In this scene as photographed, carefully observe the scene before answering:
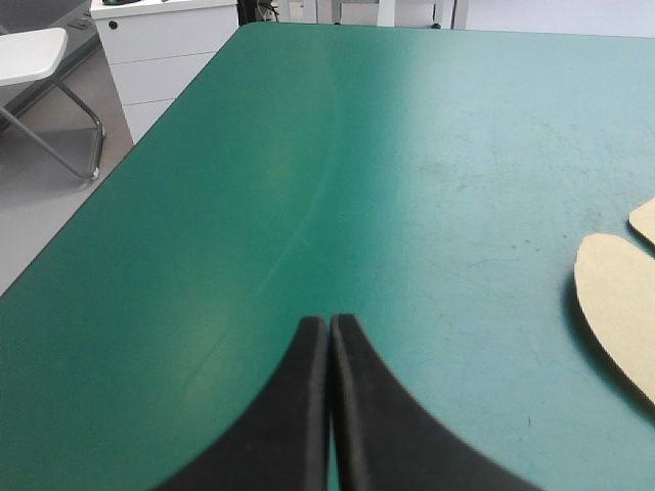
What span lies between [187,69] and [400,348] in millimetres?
1317

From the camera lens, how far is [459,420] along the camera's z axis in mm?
270

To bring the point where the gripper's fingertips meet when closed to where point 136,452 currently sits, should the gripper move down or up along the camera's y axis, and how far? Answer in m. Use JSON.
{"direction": "down", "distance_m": 0.087}

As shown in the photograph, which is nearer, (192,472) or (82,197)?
(192,472)

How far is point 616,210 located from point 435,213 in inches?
5.49

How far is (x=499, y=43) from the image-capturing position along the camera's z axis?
0.649 m

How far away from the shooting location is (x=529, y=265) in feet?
1.162

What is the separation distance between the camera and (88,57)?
2.483 metres

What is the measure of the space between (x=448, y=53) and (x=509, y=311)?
0.404 meters

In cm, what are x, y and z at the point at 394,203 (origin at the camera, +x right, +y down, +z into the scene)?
(5.8, -1.4, 40.9)

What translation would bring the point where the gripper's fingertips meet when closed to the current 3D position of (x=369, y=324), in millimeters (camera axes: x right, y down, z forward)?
(28, 34, 198)

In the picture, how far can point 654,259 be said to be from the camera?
356 millimetres

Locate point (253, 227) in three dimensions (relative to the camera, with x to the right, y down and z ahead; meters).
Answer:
(-0.054, 0.006, 0.390)

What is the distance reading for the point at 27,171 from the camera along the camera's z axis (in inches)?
69.09

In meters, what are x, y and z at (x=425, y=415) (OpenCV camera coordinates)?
(0.015, 0.029, 0.076)

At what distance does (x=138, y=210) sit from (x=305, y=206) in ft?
0.441

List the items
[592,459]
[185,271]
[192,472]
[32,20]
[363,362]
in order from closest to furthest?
[192,472]
[363,362]
[592,459]
[185,271]
[32,20]

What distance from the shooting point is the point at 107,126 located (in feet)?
6.469

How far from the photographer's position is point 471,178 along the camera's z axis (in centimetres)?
43.2

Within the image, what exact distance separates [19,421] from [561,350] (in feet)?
1.006

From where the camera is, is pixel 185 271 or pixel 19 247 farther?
pixel 19 247

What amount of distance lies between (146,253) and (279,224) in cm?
10.0

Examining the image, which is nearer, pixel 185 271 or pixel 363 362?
pixel 363 362

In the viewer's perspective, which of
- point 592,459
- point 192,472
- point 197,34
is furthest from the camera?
point 197,34

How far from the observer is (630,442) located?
260mm

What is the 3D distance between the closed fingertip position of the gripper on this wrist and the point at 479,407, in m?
0.189

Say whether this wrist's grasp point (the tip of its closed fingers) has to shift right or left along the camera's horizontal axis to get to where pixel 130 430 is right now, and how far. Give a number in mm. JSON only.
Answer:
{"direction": "left", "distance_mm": 104}
